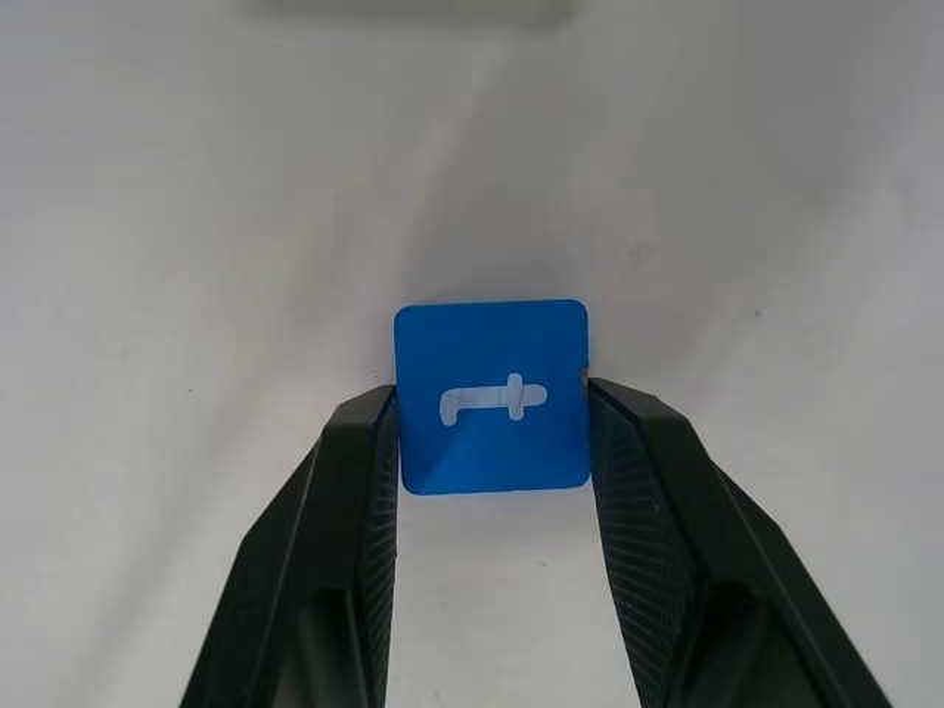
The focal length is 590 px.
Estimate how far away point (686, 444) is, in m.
0.071
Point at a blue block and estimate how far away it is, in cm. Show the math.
Pixel: (490, 372)
Endpoints: (490, 303), (497, 490)
Size in pixels = √((497 - 490)² + (490 - 303)²) = 187 px
Physical size ≈ 3.1 cm
Depth = focal length · physical size / size in pixels = 590 · 3.1 / 187 = 9.8 cm
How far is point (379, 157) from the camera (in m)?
0.105
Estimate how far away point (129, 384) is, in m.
0.107
